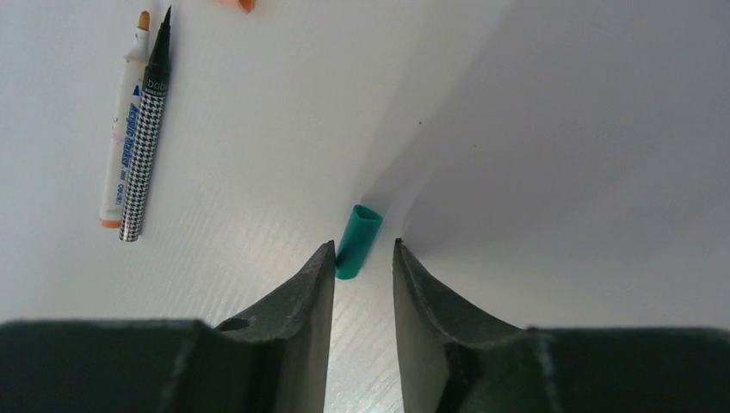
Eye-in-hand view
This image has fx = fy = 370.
The white pen - right of the hand or not? (Y/N)
Answer:
N
Could you estimate how far the teal pen cap is from the fingertips of the gripper?
Answer:
1.2 cm
If the hand keeps moving straight where it points, how far until the fingertips are level with the white pen?
Answer:
6.5 cm
